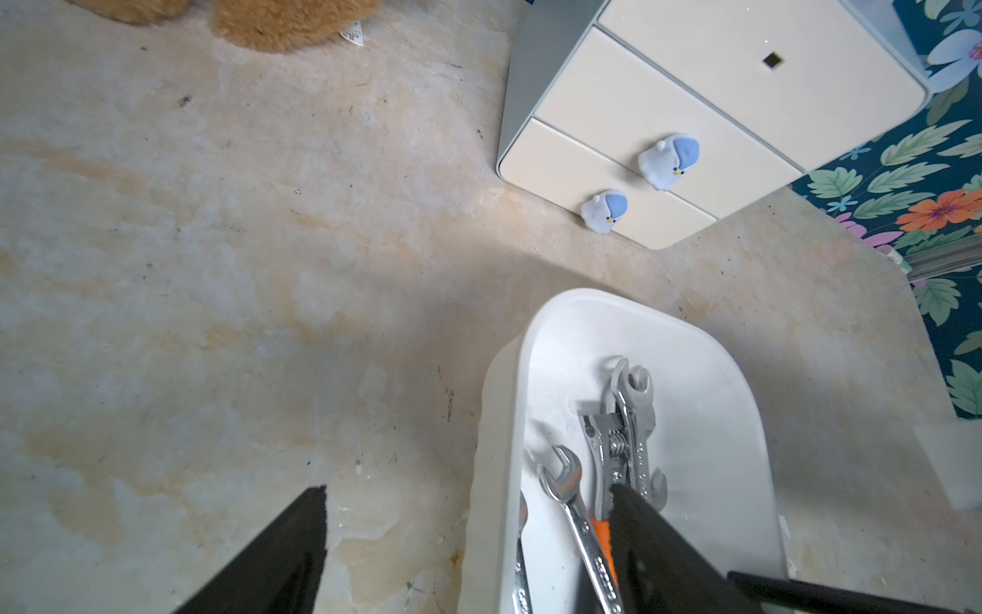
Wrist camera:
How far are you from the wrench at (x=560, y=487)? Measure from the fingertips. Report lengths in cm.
about 10.4cm
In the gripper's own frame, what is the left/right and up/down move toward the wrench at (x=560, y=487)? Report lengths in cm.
right 4.5cm / down 7.3cm
